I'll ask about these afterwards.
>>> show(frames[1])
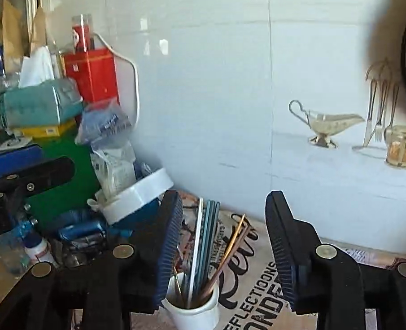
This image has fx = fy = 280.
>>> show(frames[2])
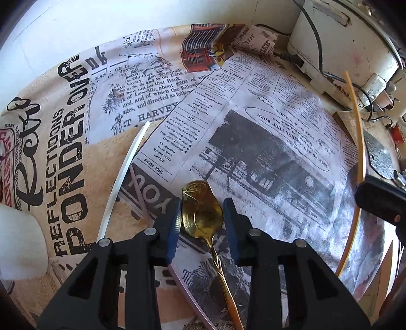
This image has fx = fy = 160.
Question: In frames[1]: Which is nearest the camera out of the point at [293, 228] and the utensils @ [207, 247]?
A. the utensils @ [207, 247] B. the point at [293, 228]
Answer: B

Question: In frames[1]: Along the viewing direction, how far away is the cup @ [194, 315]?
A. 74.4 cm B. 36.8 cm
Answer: B

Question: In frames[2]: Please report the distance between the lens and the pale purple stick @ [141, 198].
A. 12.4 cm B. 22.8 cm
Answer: A

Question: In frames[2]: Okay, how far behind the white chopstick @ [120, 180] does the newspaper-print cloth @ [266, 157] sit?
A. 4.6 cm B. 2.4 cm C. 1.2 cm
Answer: B

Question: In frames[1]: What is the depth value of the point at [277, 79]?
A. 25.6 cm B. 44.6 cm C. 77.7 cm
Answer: B

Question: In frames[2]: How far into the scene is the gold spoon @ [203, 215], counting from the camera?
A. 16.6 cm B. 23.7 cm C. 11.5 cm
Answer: C

